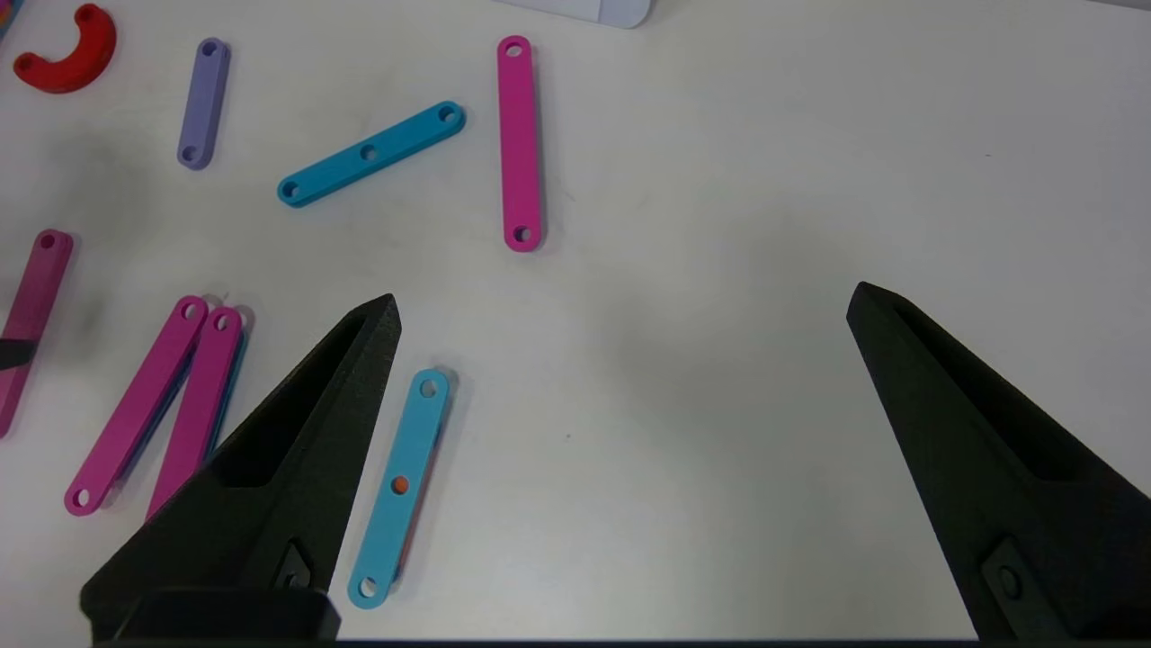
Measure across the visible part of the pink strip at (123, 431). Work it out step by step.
True size ≈ 13.0 cm
Edges: (75, 514), (202, 298)
Size in the image = √((202 − 75)² + (514 − 298)²) = 251 px
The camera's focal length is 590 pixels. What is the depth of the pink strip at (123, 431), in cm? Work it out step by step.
Depth = focal length × true size / size in the image = 590 × 13.0 / 251 = 30.6 cm
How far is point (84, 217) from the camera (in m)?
0.360
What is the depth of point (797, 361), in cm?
29.5
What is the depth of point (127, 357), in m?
0.337
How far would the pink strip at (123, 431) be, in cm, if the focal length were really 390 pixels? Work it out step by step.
Depth = focal length × true size / size in the image = 390 × 13.0 / 251 = 20.2 cm
